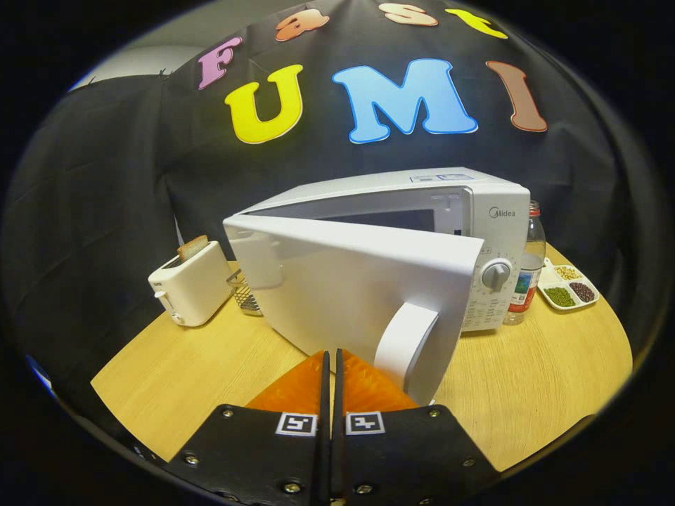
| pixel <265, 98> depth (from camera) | 0.555 metres |
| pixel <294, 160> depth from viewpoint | 0.636 metres |
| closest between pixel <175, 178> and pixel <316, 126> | Pixel <316, 126> |
